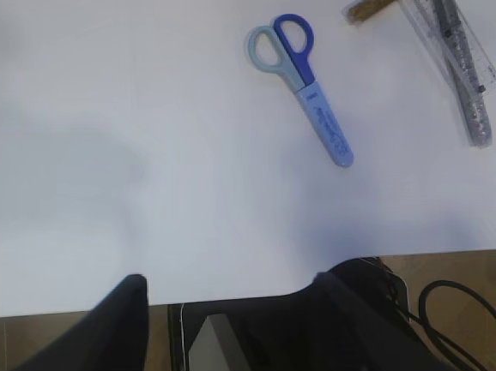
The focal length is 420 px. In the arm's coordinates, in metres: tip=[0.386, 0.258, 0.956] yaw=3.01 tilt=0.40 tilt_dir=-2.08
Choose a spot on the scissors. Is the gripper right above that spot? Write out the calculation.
Scissors: pixel (293, 68)
Where the gripper would land: (186, 235)
Gap right in the picture ~ 0.079 m
Gap up in the picture ~ 0.125 m
Picture right, in the arm's axes = (cos(yaw), sin(yaw)) = (cos(3.01), sin(3.01)) = (-0.991, 0.131)
Picture up, in the arm's axes = (-sin(yaw), cos(yaw)) = (-0.131, -0.991)
Move = gap right * picture right + gap up * picture up = 0.079 * (-0.991, 0.131) + 0.125 * (-0.131, -0.991) = (-0.095, -0.114) m
Target = tip + move = (0.386, 0.258) + (-0.095, -0.114) = (0.291, 0.144) m
Length of the move = sqrt((-0.095)**2 + (-0.114)**2) = 0.148 m
Lined up (within 0.02 m)? 0.148 >= 0.02, so no
